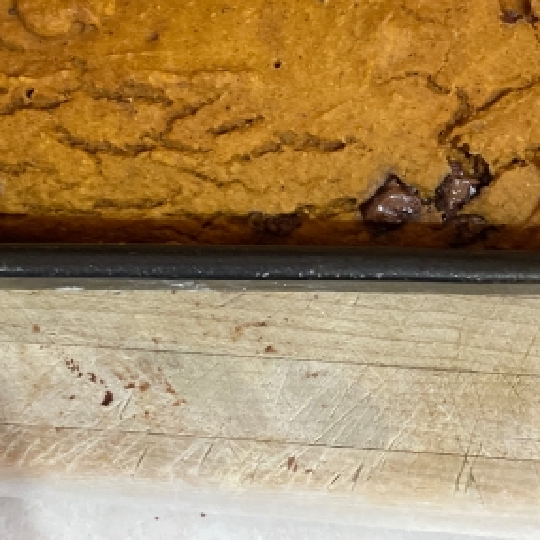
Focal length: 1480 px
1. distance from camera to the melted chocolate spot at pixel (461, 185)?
About 35.6cm.
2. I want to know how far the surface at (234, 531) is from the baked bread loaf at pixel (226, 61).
Just about 11.8cm.
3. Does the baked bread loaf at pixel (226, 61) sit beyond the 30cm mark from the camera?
yep
